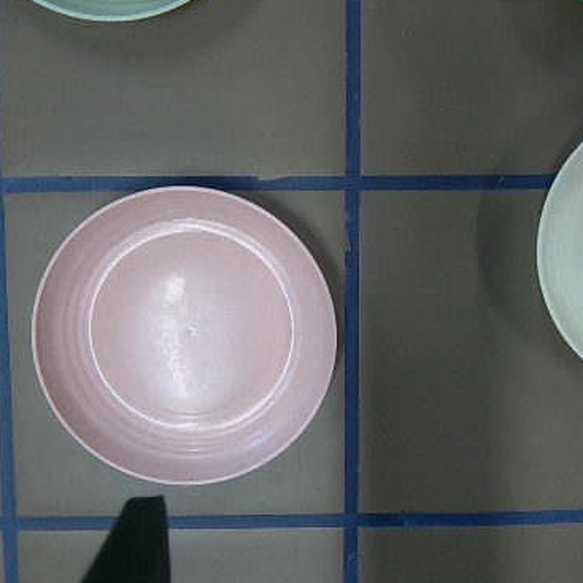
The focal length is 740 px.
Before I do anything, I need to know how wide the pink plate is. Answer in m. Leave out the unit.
0.204

